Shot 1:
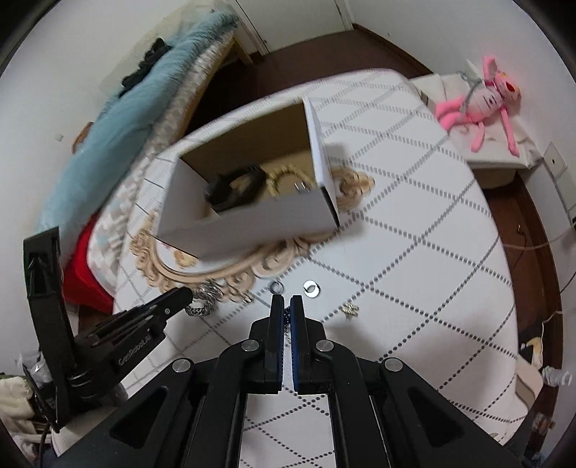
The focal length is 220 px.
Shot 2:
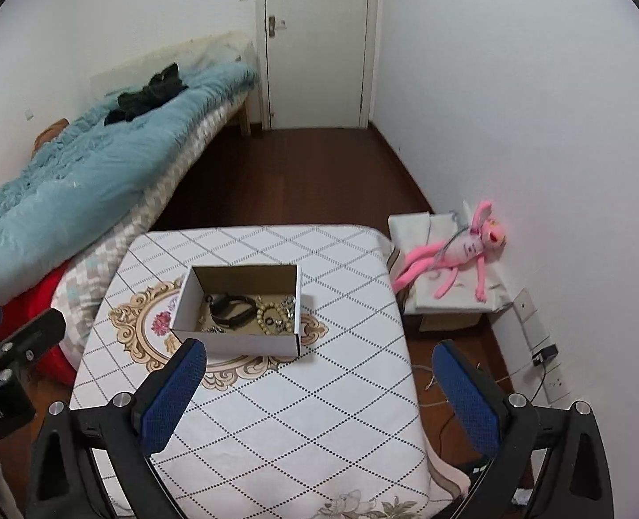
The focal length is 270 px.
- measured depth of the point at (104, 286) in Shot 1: 37.2cm
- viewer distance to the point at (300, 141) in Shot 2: 196.9cm
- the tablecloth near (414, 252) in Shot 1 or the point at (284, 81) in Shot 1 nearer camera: the tablecloth near (414, 252) in Shot 1
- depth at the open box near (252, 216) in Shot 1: 17.4cm
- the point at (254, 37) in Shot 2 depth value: 150.2cm
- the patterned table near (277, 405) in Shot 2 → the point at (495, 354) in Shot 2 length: 78.1cm
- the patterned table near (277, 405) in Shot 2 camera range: 32.2cm
